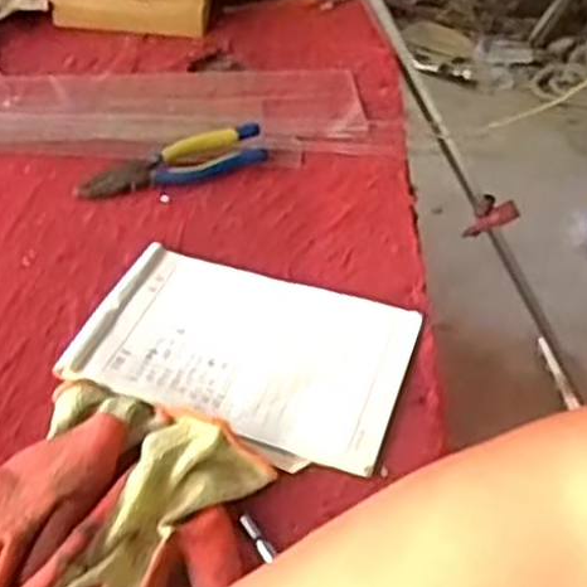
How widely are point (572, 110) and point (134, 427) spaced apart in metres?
2.229

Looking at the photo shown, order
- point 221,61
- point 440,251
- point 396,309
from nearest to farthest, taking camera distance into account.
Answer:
point 396,309, point 221,61, point 440,251

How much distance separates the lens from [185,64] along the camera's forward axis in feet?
3.641

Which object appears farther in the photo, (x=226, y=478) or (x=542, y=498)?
(x=226, y=478)

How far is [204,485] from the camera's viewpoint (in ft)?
2.111

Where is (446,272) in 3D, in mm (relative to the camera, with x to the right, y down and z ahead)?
(355, -47, 2135)

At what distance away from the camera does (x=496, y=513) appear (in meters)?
0.308

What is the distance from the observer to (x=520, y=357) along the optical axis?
1927 mm

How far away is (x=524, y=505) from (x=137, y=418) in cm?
44.6

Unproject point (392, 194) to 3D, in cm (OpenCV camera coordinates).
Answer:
(10.0, -10.0, 93.5)

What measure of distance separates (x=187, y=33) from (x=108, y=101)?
187 mm

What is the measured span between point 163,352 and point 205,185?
0.220 metres

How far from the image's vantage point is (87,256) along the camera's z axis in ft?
2.813

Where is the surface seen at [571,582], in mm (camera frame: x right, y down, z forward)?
(91, 94, 295)

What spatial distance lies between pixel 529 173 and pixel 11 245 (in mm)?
1726

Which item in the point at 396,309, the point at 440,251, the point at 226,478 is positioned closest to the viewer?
the point at 226,478

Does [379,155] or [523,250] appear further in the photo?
[523,250]

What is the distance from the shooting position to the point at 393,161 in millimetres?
969

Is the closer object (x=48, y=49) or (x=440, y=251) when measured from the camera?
(x=48, y=49)

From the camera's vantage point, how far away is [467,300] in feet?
6.831

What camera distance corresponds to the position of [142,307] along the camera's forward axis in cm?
79.2

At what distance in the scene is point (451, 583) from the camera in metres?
0.318

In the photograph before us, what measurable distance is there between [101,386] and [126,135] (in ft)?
1.211
